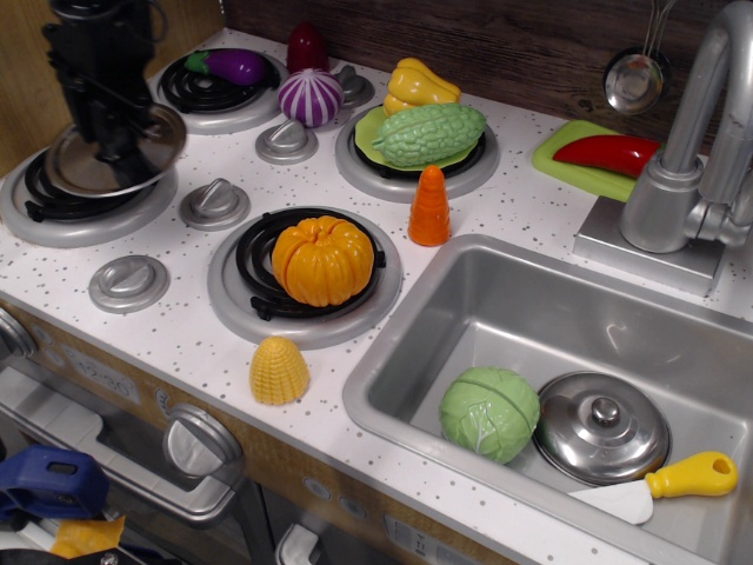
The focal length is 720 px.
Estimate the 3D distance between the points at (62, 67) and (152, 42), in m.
0.062
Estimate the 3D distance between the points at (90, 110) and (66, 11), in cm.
9.2
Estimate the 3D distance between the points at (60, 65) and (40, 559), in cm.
33.4
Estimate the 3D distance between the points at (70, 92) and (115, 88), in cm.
5.0
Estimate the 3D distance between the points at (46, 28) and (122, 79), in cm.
7.0
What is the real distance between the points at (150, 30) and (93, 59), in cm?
4.2
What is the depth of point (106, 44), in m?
0.426
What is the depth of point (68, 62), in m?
0.460
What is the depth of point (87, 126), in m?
0.489
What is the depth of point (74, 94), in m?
0.465
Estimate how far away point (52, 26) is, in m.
0.461
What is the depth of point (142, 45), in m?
0.448
